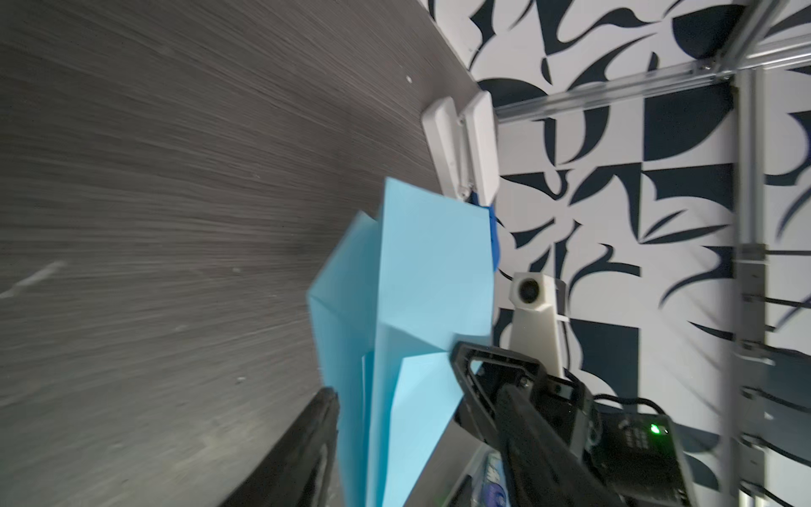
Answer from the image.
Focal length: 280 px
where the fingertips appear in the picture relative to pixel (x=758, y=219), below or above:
below
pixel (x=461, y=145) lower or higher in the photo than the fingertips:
higher
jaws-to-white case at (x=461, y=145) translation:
7.1 centimetres right / 2.4 centimetres up / 35.1 centimetres forward
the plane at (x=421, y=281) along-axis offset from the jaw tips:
8.3 centimetres
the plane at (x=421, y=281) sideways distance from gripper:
0.6 centimetres right
